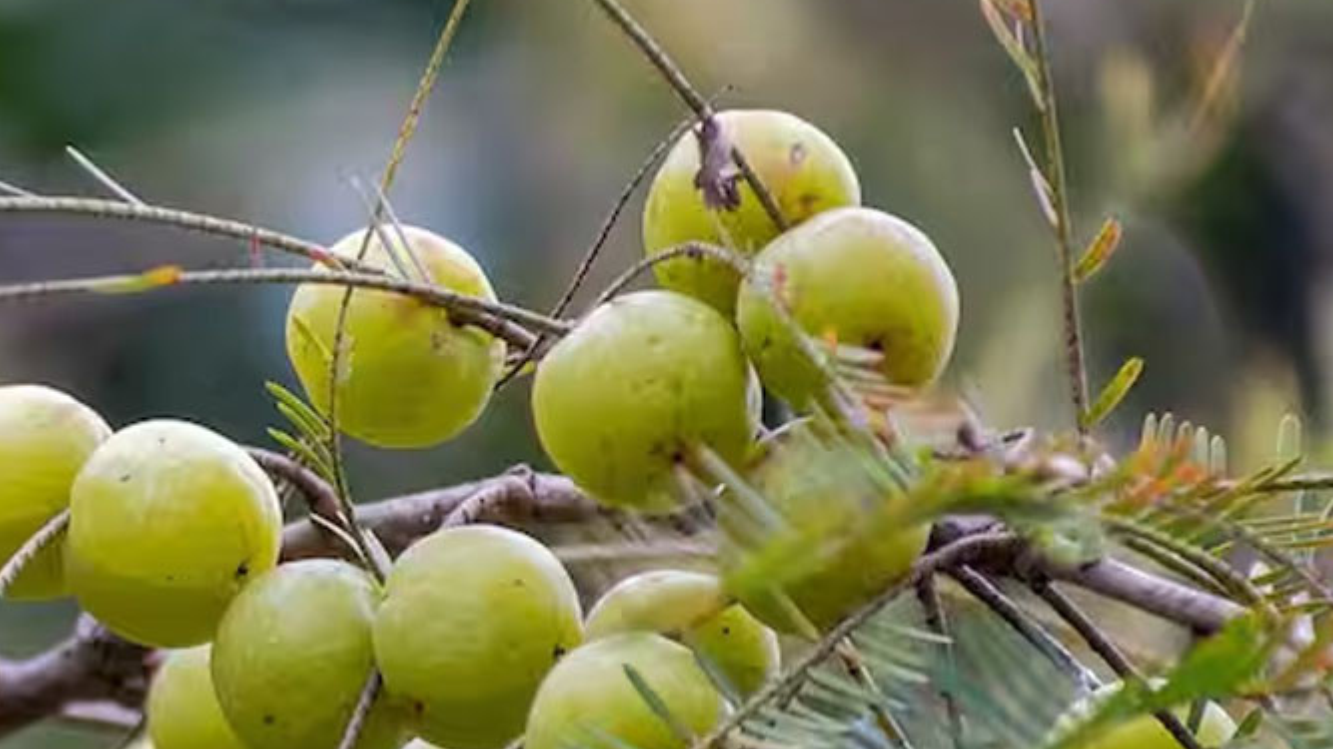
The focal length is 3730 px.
[INFO] the ripe fruit @ [644, 398] distance to camera: 492 mm
[INFO] depth at point [604, 460]: 500 mm
[INFO] estimated depth of point [578, 384]: 498 mm
[INFO] lens-to-point [228, 542] distance: 521 mm
[INFO] point [164, 458] depth estimate: 519 mm
